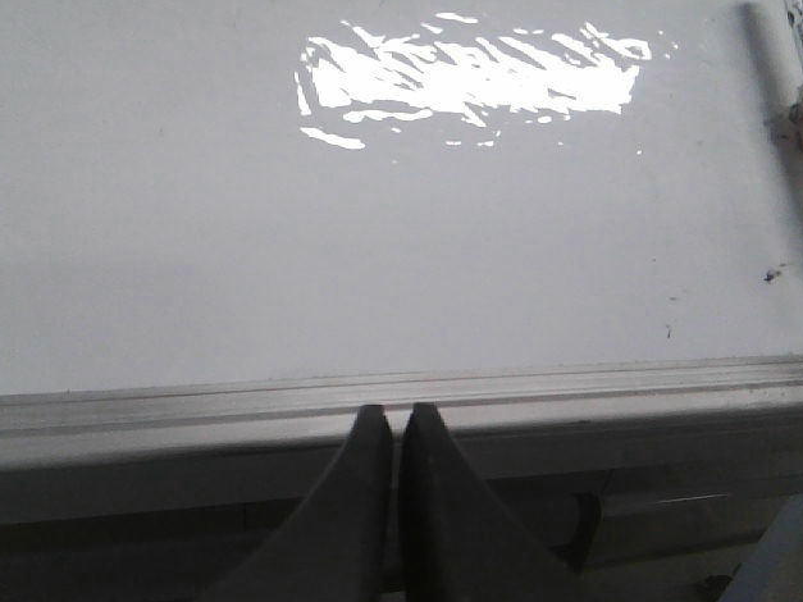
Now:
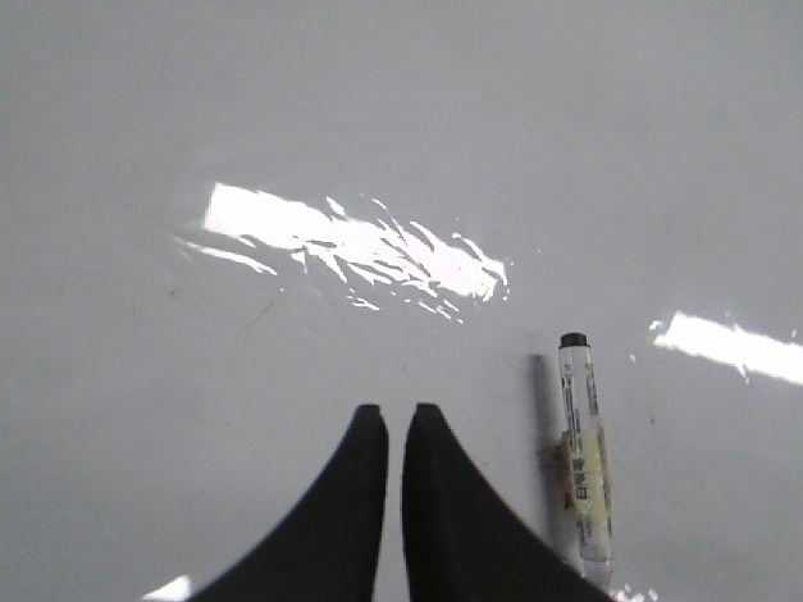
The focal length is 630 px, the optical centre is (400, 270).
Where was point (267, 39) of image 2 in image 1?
out of view
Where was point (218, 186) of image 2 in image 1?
out of view
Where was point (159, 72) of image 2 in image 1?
out of view
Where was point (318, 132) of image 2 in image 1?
out of view
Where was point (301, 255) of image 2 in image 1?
out of view
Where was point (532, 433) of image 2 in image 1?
[755, 100]
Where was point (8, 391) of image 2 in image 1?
[123, 131]
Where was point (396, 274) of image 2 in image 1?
out of view
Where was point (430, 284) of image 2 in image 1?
out of view
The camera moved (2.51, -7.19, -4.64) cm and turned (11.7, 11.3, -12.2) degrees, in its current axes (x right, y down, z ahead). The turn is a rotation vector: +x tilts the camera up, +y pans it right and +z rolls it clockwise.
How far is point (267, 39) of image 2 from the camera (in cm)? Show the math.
In image 1: out of view, so can't triangulate
Depth ≈ 32.5 cm
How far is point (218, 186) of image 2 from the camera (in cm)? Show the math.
In image 1: out of view, so can't triangulate
Depth ≈ 29.4 cm
